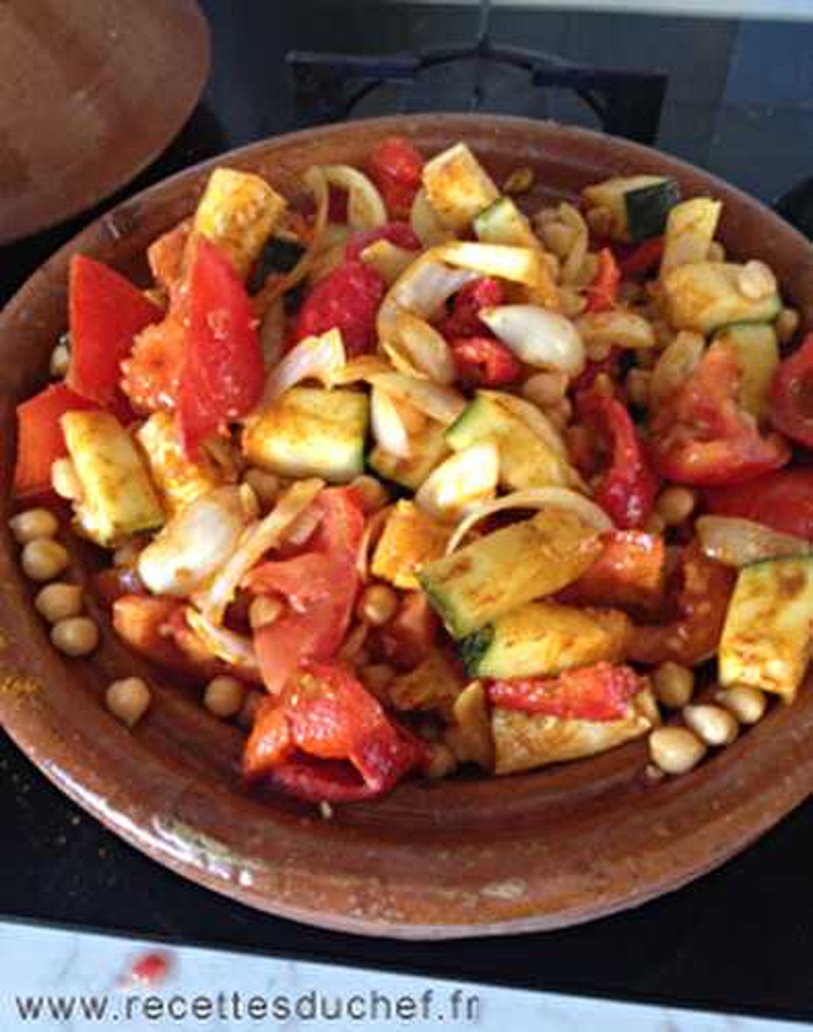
Quick one: the tomato wedge at 217,349 nearer the lens than the surface at 83,69?
Yes
Tell me the distance from the viewpoint to the white onion piece at 535,504. Reply in plain English.
Looks like 20.8 in.
I'd like the distance from the camera to the zucchini slice at 508,568. Reply in plain English.
About 20.0 in from the camera.
